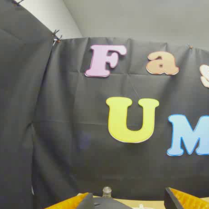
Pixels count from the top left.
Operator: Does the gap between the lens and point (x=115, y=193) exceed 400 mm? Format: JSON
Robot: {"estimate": true}
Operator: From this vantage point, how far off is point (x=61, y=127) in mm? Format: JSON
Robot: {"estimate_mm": 1001}
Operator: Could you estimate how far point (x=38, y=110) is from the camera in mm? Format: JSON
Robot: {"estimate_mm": 1049}
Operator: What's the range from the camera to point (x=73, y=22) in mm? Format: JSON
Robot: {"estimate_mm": 2352}
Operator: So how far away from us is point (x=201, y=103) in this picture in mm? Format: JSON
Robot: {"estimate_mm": 917}
